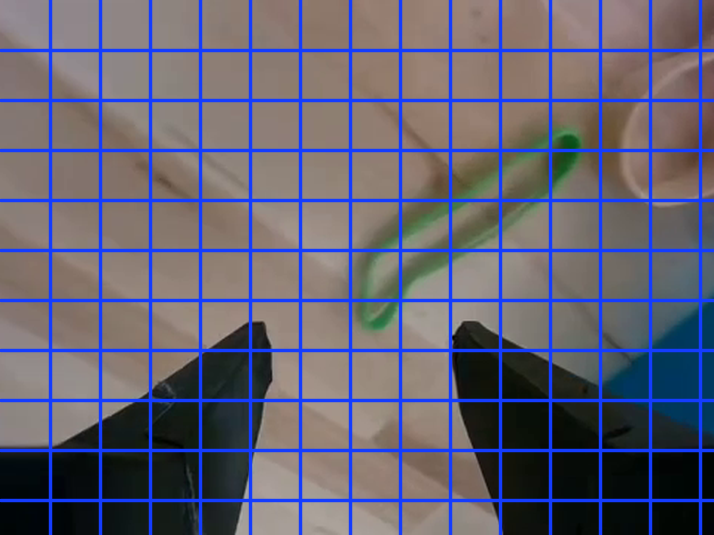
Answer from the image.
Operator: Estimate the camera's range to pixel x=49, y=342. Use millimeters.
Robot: Approximately 144 mm
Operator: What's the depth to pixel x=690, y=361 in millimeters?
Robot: Approximately 168 mm
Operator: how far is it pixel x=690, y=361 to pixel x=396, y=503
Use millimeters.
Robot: Approximately 118 mm
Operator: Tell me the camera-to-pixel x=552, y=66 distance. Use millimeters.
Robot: Approximately 134 mm
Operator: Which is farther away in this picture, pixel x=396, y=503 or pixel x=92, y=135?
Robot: Pixel x=396, y=503
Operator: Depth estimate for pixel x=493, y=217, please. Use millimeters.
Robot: Approximately 150 mm
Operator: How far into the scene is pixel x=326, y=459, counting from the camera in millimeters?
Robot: Approximately 181 mm
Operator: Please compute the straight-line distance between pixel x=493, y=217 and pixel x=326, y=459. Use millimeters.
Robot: Approximately 107 mm
